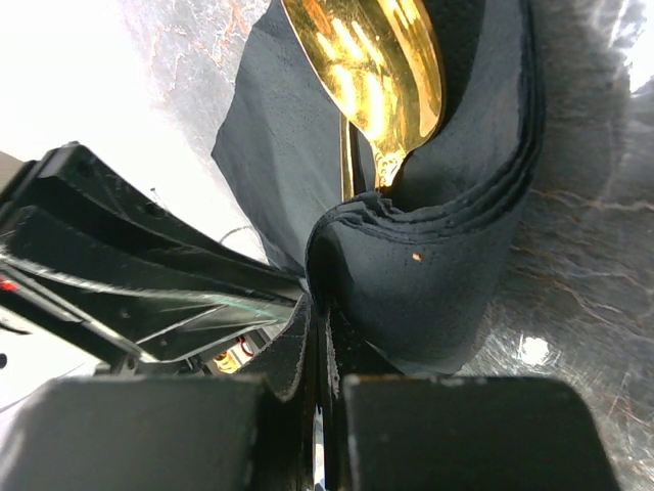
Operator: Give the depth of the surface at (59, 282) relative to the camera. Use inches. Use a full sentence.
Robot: From the viewpoint of this photo, the surface at (59, 282) is 6.2 in away.
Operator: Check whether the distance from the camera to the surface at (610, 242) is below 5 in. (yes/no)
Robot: Yes
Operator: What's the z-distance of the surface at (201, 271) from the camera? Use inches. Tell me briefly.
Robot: The surface at (201, 271) is at a depth of 7.0 in.
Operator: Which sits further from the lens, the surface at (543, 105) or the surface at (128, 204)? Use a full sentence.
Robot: Looking at the surface at (128, 204) and the surface at (543, 105), the one further back is the surface at (128, 204).
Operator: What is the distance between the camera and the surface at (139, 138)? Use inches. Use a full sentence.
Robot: The distance from the camera to the surface at (139, 138) is 18.6 in.
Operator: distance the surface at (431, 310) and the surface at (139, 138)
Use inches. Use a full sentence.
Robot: The distance separating the surface at (431, 310) and the surface at (139, 138) is roughly 18.3 in.
